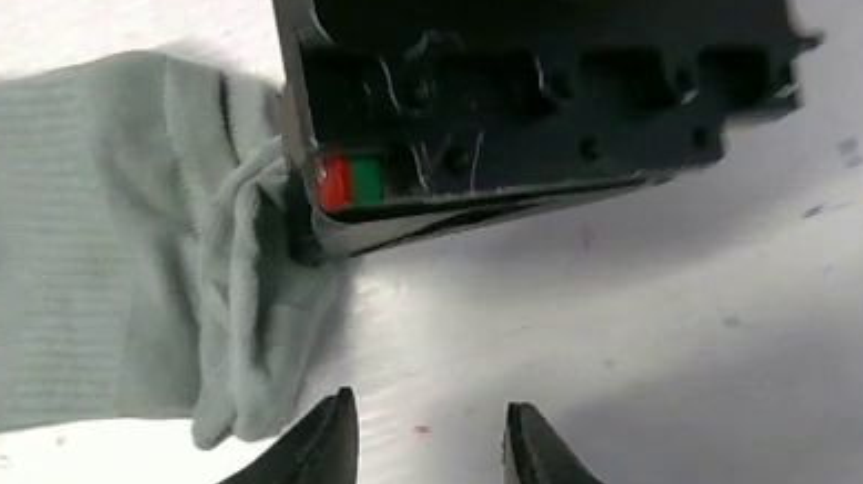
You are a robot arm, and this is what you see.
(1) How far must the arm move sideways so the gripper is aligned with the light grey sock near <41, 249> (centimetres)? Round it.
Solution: 10 cm left
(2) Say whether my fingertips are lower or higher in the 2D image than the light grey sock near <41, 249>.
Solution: lower
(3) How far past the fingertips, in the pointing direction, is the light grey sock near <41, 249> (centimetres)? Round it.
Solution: 6 cm
